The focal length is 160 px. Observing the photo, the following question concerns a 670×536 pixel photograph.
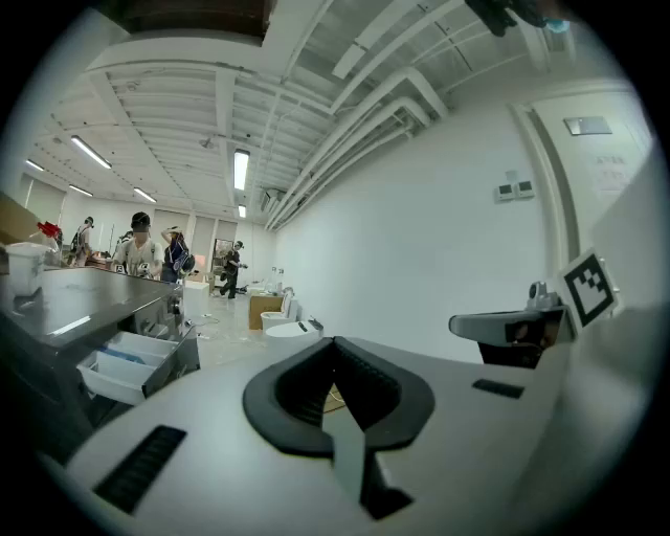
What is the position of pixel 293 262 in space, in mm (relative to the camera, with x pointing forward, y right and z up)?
(3252, -830, 42)

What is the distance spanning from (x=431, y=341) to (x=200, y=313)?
11.805 feet

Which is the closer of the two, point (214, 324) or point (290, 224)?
point (214, 324)

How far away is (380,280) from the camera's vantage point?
1258mm

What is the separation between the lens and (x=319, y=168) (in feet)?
6.108

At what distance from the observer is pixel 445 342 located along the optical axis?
2.446 ft

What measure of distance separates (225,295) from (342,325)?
13.743ft

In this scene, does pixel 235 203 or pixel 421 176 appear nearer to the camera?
pixel 421 176

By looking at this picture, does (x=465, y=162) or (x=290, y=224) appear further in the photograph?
(x=290, y=224)

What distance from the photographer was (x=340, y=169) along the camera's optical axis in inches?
68.85

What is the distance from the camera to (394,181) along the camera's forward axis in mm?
1249

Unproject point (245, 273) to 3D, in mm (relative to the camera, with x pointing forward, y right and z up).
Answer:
(4589, -2753, -301)

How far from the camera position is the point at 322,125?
4.684 feet

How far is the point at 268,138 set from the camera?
65.07 inches

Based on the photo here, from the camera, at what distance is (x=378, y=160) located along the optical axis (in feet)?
4.770

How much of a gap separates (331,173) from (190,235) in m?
4.918

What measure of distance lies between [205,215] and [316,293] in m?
4.773
